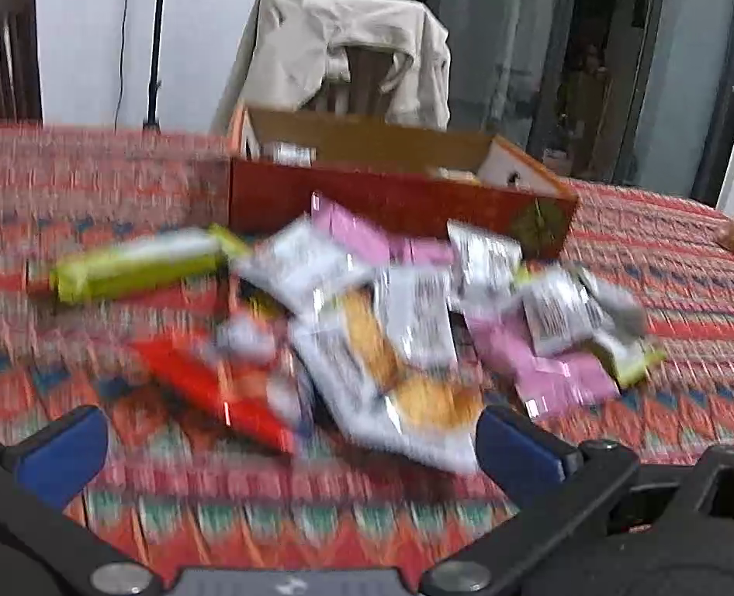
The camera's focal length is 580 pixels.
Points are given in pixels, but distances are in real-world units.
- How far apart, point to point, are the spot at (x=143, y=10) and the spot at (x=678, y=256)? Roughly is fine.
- 167 cm or so.
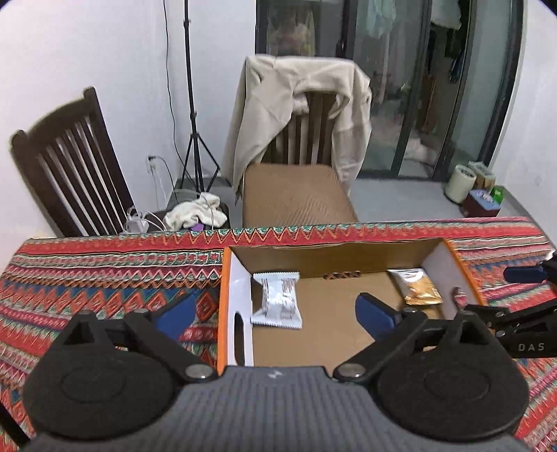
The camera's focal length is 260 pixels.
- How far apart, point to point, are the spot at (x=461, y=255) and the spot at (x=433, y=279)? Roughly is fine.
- 12 cm or so.
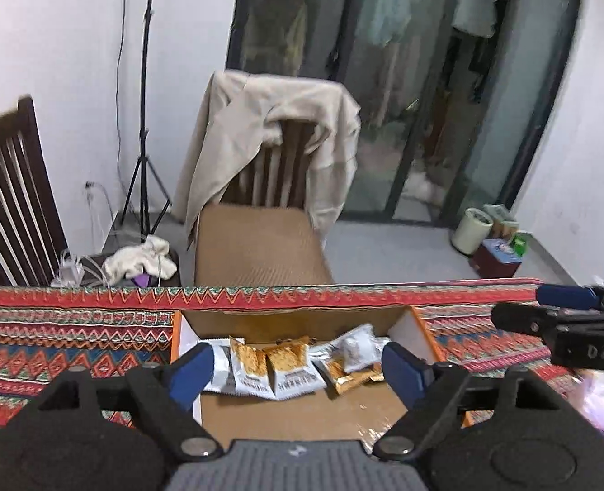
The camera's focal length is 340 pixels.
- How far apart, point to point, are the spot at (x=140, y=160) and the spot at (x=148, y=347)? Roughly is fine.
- 132 cm or so.
